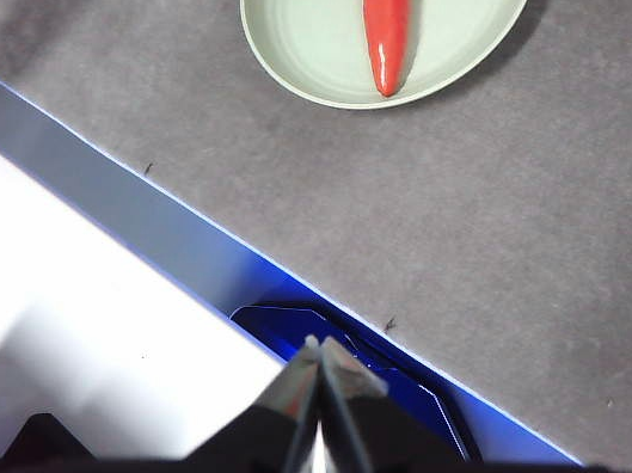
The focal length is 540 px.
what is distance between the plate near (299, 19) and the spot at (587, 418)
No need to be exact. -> 33cm
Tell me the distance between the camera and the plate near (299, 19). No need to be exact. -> 41cm
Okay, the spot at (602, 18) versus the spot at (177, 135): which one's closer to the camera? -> the spot at (602, 18)
